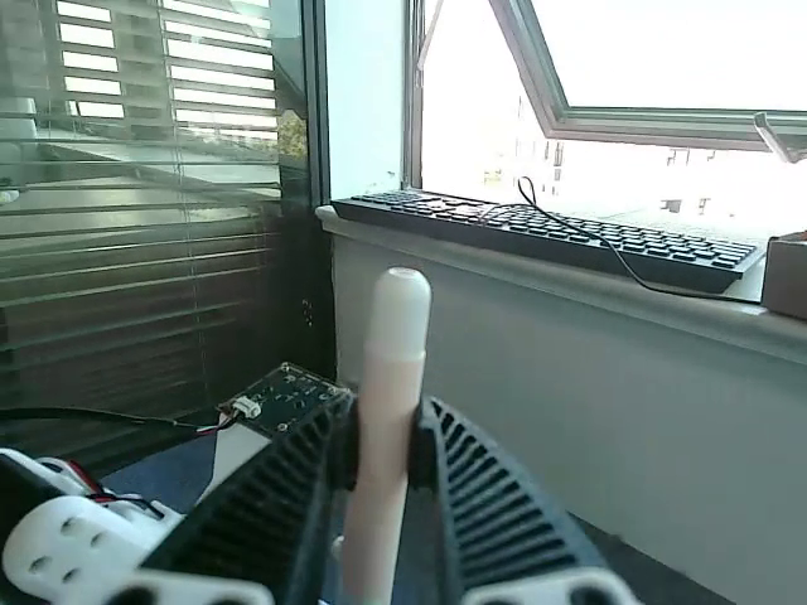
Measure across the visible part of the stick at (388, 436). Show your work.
Physical size ≈ 1.1 cm
Edges: (360, 433), (410, 439)
Apparent size = √((410 - 360)² + (439 - 433)²) = 50 px
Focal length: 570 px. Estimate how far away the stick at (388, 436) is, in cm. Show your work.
Depth = focal length × physical size / apparent size = 570 × 1.1 / 50 = 12.5 cm
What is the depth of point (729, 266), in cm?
42.0
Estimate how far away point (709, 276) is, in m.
0.425
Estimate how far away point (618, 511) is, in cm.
56.2
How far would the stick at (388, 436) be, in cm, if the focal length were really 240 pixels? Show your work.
Depth = focal length × physical size / apparent size = 240 × 1.1 / 50 = 5.3 cm
